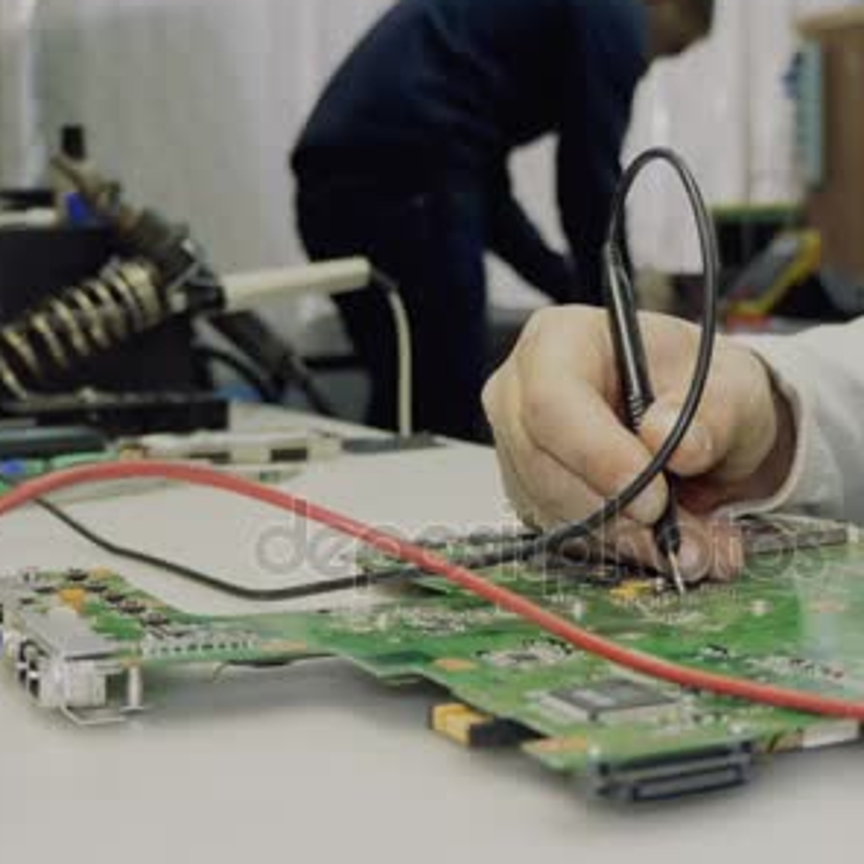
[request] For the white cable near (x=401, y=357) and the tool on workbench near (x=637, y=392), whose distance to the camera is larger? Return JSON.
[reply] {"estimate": "white cable"}
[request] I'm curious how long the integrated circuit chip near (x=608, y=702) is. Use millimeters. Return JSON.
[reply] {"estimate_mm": 30}
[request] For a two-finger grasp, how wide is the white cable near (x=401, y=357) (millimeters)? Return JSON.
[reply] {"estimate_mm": 6}
